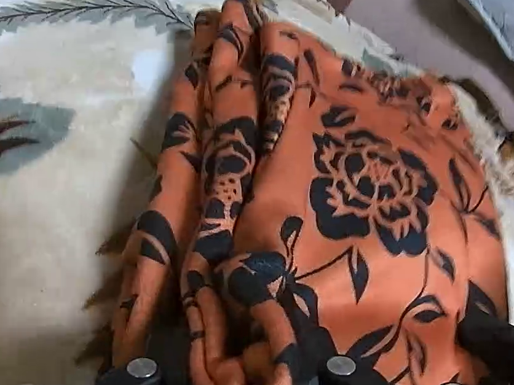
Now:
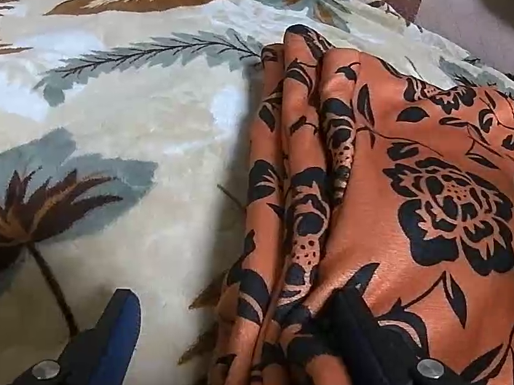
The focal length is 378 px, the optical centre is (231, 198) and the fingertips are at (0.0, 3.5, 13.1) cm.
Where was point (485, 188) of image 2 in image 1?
[412, 168]
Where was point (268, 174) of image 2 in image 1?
[184, 125]
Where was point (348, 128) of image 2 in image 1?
[288, 83]
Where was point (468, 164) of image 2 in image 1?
[402, 141]
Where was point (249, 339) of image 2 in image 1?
[153, 278]
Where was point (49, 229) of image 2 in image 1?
out of view
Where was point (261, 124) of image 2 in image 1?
[185, 81]
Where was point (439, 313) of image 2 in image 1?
[335, 287]
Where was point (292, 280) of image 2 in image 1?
[211, 214]
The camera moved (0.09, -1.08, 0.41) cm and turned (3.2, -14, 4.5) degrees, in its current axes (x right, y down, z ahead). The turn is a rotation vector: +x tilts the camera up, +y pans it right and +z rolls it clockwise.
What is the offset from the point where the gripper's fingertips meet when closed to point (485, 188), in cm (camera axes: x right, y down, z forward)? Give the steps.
In image 1: (412, 168)
Lens distortion: too large to triangulate
Depth by eye: about 16.0 cm
Right of the camera: about 12.8 cm
Down from the camera: about -0.5 cm
From the fingertips = (right, down, depth) - fingertips = (12.8, -0.5, 16.0) - (0.0, 3.5, 13.1) = (12.8, -4.0, 2.9) cm
Would closing now pinch that exact spot? no
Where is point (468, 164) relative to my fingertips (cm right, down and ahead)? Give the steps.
In image 1: (402, 141)
Lens distortion: too large to triangulate
Depth by eye: about 17.4 cm
Right of the camera: about 12.7 cm
Down from the camera: about -1.8 cm
From the fingertips = (right, down, depth) - fingertips = (12.7, -1.8, 17.4) - (0.0, 3.5, 13.1) = (12.7, -5.3, 4.3) cm
Would closing now pinch that exact spot? no
